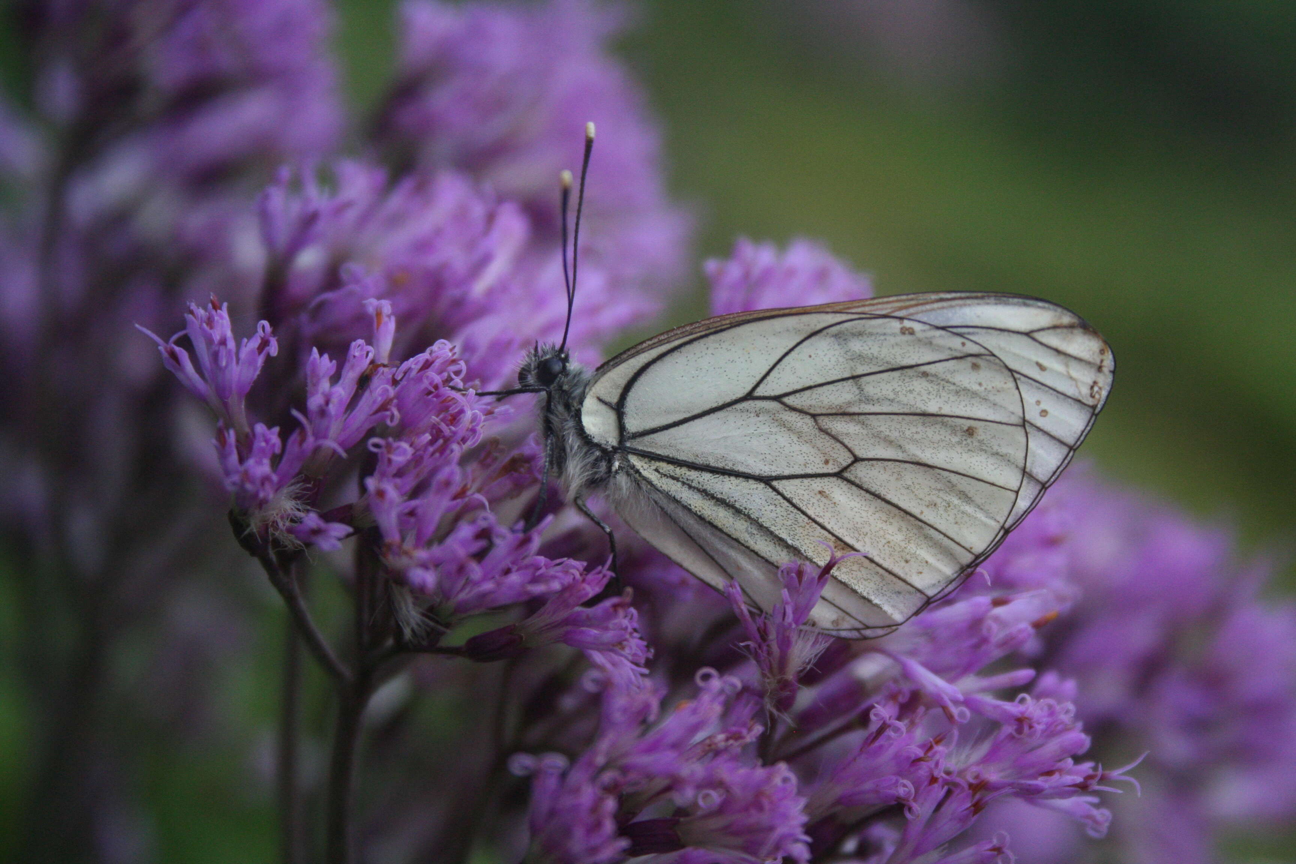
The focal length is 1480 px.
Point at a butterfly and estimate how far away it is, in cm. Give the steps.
Location: (827, 437)
Endpoints: (547, 452), (1091, 421)
Apparent size = sqrt((1091 - 547)^2 + (452 - 421)^2) = 545 px
True size ≈ 3.3 cm
Depth = focal length * true size / apparent size = 1480 * 3.3 / 545 = 9.0 cm
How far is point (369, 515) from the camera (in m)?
0.081
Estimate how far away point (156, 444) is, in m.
0.115
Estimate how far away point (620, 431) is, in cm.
9.1
